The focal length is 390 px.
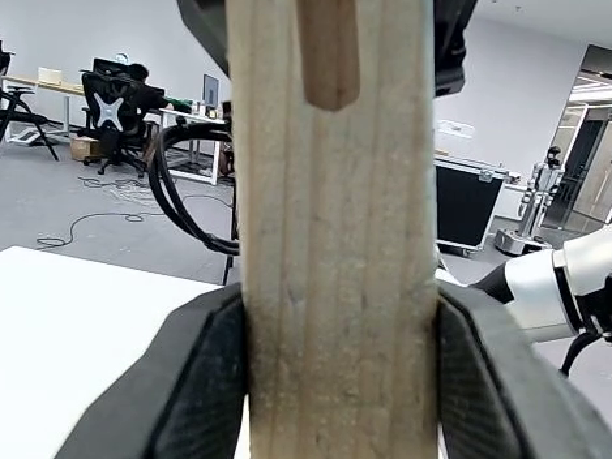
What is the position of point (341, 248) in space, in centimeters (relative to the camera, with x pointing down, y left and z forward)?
(0.4, -0.7, 7.8)

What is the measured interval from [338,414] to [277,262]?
0.034 meters

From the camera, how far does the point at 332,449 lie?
81mm

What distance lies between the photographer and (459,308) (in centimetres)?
7.4

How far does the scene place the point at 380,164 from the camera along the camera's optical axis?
0.078 m

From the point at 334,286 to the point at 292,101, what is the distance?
1.48 inches

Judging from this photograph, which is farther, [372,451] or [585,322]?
[585,322]

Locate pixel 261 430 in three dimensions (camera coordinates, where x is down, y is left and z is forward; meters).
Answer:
(0.043, 0.009, 0.082)

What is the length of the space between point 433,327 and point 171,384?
50mm

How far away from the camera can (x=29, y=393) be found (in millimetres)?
414

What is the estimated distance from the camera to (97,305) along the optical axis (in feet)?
1.908

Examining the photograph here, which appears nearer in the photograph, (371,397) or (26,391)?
(371,397)

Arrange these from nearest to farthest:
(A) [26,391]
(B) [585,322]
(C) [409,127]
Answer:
(C) [409,127] → (B) [585,322] → (A) [26,391]

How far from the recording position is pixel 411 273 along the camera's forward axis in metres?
0.078

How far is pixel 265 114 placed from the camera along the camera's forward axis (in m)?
0.080

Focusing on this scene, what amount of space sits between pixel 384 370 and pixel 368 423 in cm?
1.2

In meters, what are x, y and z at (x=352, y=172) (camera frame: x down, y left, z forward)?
(-0.011, -0.009, 0.079)

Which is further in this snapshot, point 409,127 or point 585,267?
point 585,267

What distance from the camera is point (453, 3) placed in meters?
0.088

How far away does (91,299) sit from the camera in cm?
59.3

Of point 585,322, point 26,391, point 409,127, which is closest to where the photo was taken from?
point 409,127

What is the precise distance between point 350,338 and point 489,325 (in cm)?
2.7
